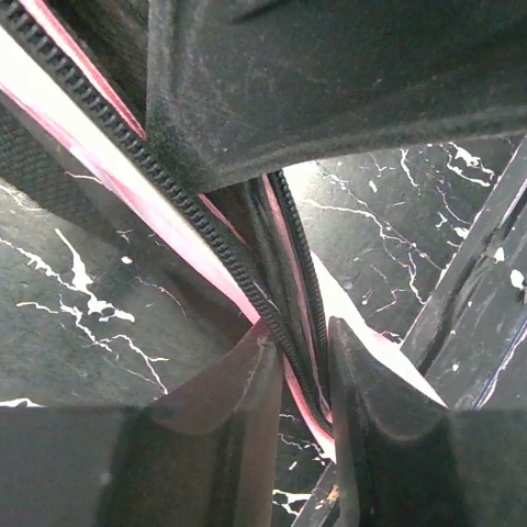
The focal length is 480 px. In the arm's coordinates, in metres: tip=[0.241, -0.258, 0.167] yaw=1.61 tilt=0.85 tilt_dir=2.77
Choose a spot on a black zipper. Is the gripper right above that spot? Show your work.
Black zipper: at (111, 121)
Spot straight below the gripper: (203, 268)
Offset right in the picture ≈ -0.055 m
Offset up in the picture ≈ 0.050 m
Picture right, in the arm's axes = (cos(yaw), sin(yaw)) = (cos(1.61), sin(1.61)) = (-0.039, 0.999)
Picture up, in the arm's axes = (-sin(yaw), cos(yaw)) = (-0.999, -0.039)
Move = offset right × picture right + offset up × picture up = -0.055 × (-0.039, 0.999) + 0.050 × (-0.999, -0.039) = (-0.048, -0.057) m
Target = tip + move = (0.241, -0.258) + (-0.048, -0.057) = (0.193, -0.315) m
Length of the move = √((-0.048)² + (-0.057)²) = 0.075 m
Lined up (within 0.02 m)? 0.075 ≥ 0.02, so no
